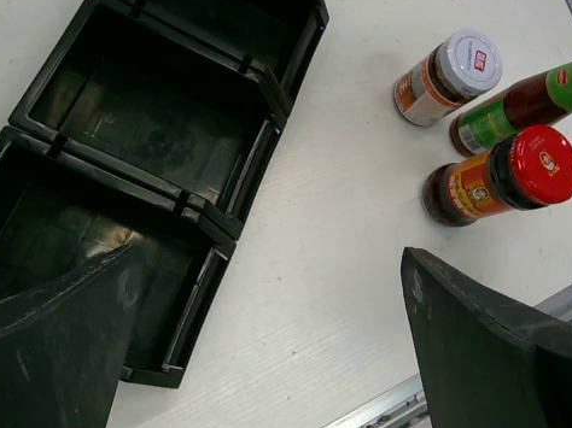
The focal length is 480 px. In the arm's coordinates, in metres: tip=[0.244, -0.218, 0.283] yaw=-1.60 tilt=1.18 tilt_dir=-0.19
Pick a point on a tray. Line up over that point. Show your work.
Tray: at (117, 115)
Going straight down, the gripper lands at: (168, 303)
Offset right in the image ≈ -0.055 m
Offset up in the image ≈ 0.156 m
Image right, in the arm's axes = (cos(yaw), sin(yaw)) = (cos(-1.60), sin(-1.60)) = (-0.029, -1.000)
Image up, in the arm's axes = (-sin(yaw), cos(yaw)) = (1.000, -0.029)
Move = offset right × image right + offset up × image up = -0.055 × (-0.029, -1.000) + 0.156 × (1.000, -0.029) = (0.158, 0.050) m
New position = tip + move = (0.244, -0.218) + (0.158, 0.050) = (0.402, -0.168) m
Distance to move = √(0.158² + 0.050²) = 0.166 m
Lined up before moving (within 0.02 m)? 0.166 ≥ 0.02, so no
